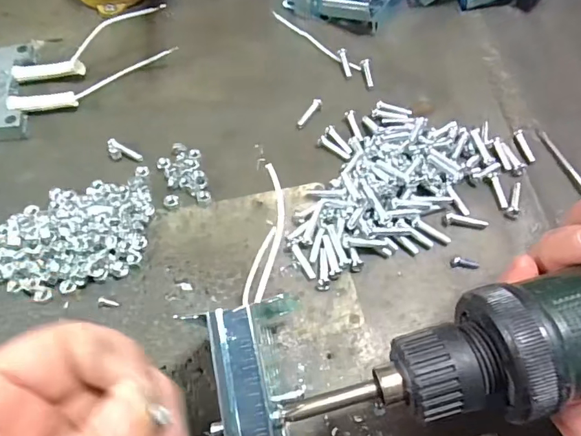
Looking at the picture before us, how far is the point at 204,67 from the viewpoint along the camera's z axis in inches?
12.90

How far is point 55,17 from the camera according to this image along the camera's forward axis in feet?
1.171

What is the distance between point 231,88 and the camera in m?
0.319

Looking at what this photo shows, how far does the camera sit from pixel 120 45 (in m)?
0.336

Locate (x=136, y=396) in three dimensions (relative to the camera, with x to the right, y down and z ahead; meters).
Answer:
(-0.046, 0.053, 0.139)

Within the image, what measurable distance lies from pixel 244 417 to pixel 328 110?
0.711 feet

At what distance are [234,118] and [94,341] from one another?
0.619ft

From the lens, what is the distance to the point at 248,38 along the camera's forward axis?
34.8cm

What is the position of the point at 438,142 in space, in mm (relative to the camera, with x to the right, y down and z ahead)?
(89, -45, 283)

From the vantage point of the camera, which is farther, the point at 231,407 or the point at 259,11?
the point at 259,11

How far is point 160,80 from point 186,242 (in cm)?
12.8

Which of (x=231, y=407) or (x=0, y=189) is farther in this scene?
(x=0, y=189)

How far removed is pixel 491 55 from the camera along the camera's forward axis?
1.112 ft

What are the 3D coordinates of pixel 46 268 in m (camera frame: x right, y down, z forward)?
(-0.128, 0.027, 0.246)

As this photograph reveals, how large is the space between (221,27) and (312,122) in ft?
0.379

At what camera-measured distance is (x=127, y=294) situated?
244 mm

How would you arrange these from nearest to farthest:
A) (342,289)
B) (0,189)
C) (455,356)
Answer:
(455,356) → (342,289) → (0,189)

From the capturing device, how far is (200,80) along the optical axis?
0.320 m

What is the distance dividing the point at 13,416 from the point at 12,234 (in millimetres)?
136

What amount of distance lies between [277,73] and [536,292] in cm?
23.5

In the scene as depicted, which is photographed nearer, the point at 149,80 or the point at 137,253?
the point at 137,253

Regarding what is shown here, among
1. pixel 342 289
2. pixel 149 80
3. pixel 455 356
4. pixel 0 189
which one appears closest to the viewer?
pixel 455 356

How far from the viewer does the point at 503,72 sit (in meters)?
0.330
